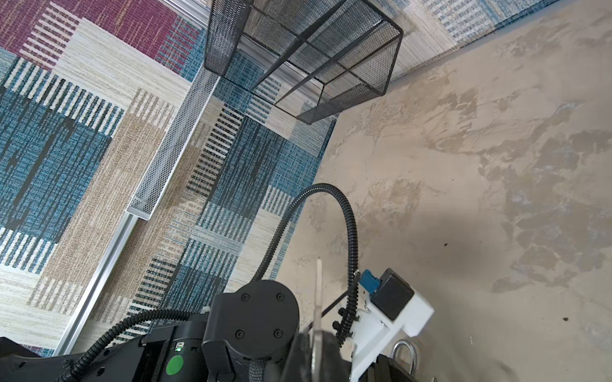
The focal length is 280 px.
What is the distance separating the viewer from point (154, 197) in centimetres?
67.3

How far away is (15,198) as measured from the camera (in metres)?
0.63

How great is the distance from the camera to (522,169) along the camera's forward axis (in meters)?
0.30

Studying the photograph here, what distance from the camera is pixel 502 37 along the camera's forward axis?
0.41 meters

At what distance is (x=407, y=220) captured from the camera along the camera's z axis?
429 mm

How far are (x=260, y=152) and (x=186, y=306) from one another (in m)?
0.45

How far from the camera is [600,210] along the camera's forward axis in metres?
0.23

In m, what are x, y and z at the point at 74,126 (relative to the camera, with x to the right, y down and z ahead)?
(-0.535, -0.140, 0.665)

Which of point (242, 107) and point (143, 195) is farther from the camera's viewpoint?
point (242, 107)

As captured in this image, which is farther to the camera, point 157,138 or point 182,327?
point 157,138

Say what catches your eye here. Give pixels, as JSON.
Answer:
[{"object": "thin key", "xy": [319, 287]}]

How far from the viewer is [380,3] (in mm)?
507

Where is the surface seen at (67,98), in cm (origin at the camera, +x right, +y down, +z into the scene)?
(-54.5, -19.7, 65.9)

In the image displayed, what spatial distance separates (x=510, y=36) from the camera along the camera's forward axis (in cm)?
39.5

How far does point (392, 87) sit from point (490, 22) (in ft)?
0.72

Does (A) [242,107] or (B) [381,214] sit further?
(A) [242,107]

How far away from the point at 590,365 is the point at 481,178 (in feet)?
0.65

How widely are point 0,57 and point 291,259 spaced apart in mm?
759
